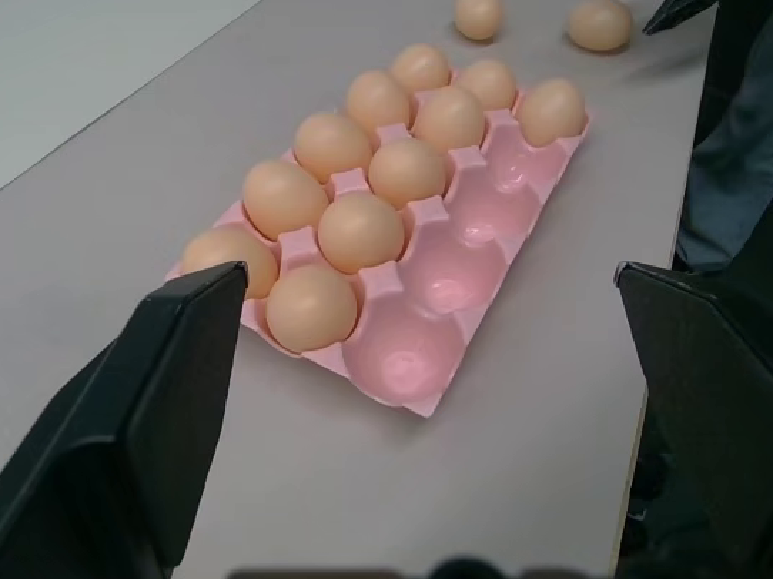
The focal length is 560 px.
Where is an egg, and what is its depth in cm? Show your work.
Pixel: (283, 198)
Endpoints: (246, 208), (318, 184)
Size in the image = √((318 − 246)² + (208 − 184)²) = 76 px
True size ≈ 3.6 cm
Depth = focal length × true size / size in the image = 560 × 3.6 / 76 = 26.5 cm
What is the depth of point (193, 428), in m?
0.075
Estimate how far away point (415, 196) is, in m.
0.269
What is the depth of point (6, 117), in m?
0.373
